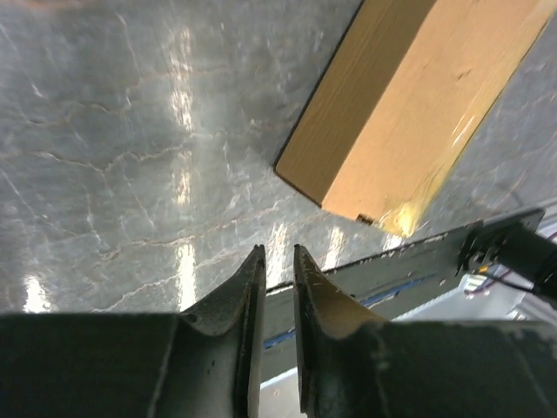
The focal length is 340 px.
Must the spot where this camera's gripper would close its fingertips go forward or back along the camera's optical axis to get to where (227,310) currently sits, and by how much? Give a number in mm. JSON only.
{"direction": "back", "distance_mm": 69}

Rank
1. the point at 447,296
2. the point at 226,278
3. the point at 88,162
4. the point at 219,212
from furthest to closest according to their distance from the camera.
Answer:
the point at 447,296
the point at 226,278
the point at 219,212
the point at 88,162

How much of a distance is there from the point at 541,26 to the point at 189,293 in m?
0.276

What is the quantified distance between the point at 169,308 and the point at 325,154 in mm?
142

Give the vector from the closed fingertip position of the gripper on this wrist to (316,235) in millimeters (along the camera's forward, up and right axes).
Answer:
(118, -1, 28)

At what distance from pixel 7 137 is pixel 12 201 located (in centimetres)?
2.9

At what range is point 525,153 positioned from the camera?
40.0cm

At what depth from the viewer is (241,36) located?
0.536 ft

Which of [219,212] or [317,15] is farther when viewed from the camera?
[219,212]

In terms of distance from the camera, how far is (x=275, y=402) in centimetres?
36.4

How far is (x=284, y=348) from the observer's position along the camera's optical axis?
0.315m

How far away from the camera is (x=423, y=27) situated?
153 millimetres

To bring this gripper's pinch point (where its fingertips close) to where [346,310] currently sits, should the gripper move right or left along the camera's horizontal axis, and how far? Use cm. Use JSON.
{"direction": "right", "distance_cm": 1.7}

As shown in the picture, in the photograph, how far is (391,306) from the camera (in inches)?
15.54

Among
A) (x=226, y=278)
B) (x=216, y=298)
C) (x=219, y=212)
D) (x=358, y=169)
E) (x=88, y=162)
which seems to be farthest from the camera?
(x=226, y=278)

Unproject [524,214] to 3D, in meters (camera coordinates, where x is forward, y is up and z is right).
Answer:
(0.491, -0.007, 0.350)

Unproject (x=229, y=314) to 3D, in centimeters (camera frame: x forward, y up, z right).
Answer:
(7.8, -2.4, -1.2)

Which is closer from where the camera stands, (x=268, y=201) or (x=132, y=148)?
(x=132, y=148)

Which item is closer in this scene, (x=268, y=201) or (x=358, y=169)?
(x=358, y=169)

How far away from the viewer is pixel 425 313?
47.2 centimetres

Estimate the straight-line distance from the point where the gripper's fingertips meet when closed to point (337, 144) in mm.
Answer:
65

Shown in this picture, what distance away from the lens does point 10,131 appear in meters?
0.134

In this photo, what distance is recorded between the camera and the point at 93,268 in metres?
0.181

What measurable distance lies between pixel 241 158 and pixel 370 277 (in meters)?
0.208

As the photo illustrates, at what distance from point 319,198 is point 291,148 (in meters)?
0.041

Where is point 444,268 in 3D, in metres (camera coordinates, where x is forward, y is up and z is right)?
(0.429, -0.074, 0.203)

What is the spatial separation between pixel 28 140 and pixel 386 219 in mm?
186
